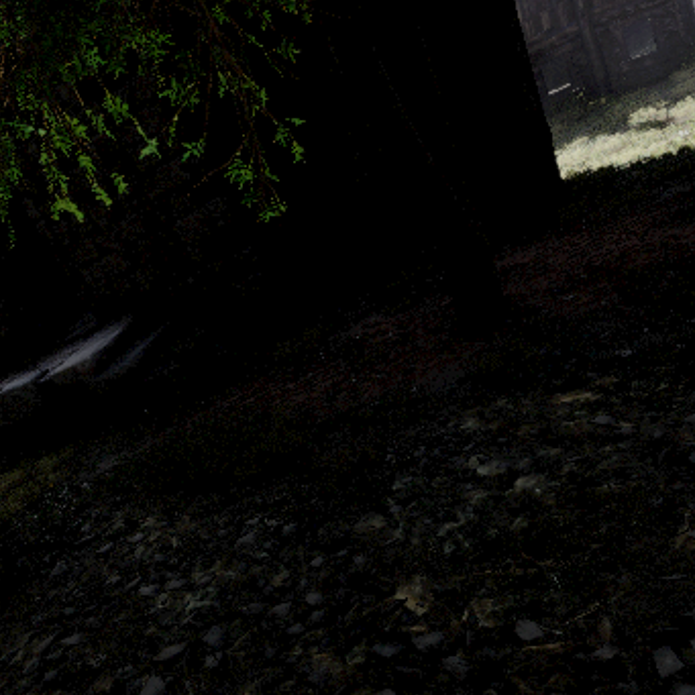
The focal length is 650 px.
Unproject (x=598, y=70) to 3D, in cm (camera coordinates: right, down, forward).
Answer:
(768, -828, 2290)

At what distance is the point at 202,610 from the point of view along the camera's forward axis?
375 centimetres

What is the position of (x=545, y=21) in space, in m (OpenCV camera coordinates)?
(5.99, -9.78, 22.99)

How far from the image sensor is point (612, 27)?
22446 mm

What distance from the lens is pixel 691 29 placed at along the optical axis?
21.9 meters

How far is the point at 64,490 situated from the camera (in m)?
7.01

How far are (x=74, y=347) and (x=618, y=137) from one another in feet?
43.0

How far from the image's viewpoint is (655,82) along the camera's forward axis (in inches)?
869

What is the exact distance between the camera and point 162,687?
319cm

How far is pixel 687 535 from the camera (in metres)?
3.06

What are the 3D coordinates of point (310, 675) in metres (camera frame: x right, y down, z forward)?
(-0.18, 1.59, 2.91)

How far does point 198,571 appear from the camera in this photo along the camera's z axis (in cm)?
428

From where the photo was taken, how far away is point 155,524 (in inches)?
208
